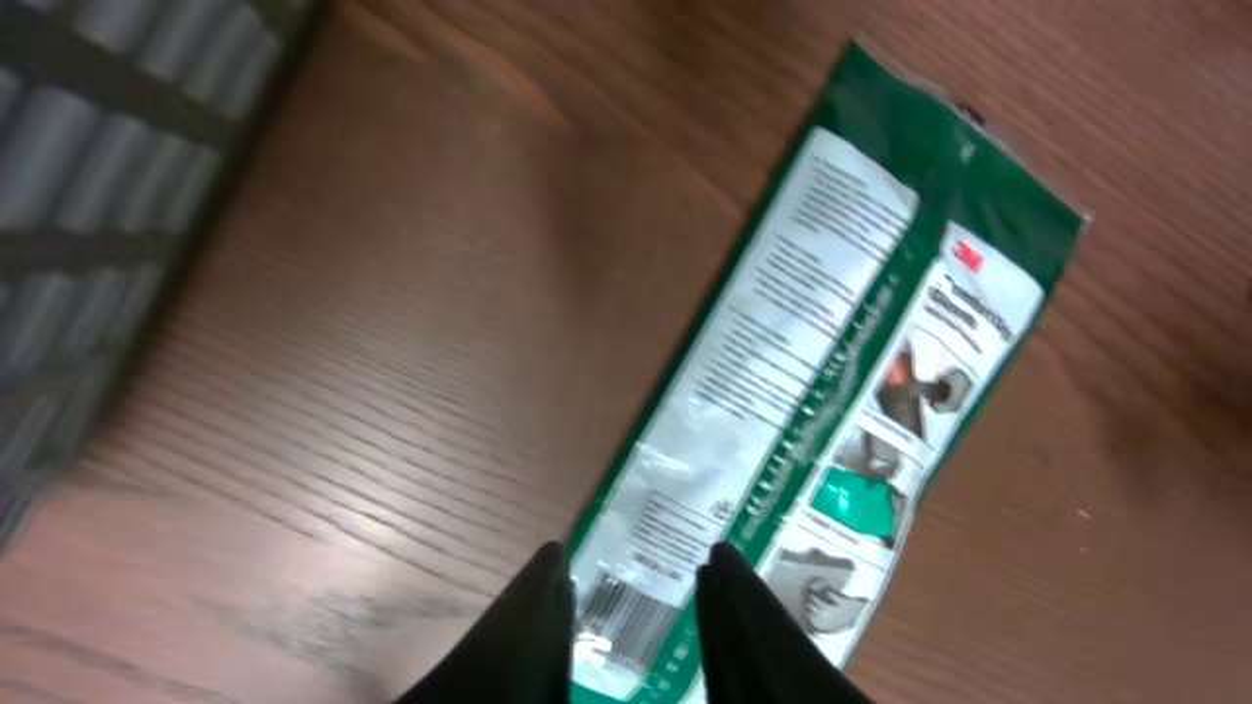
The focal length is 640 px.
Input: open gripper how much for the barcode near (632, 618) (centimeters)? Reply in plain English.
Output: Edge to edge, the barcode near (632, 618) spans 3.5 centimeters.
